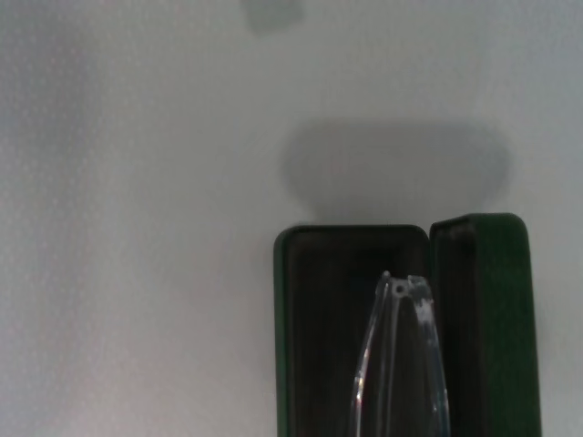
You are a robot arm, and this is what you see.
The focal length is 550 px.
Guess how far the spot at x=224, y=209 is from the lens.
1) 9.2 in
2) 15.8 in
1) 9.2 in
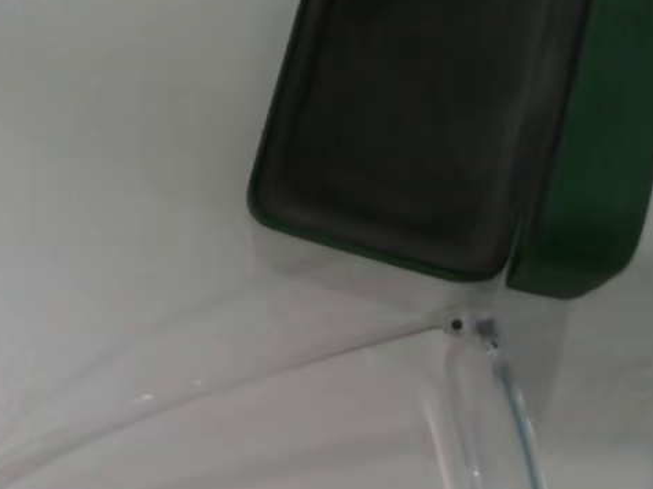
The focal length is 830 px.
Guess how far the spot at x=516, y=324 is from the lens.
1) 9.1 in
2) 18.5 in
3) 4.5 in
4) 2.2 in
1) 9.1 in
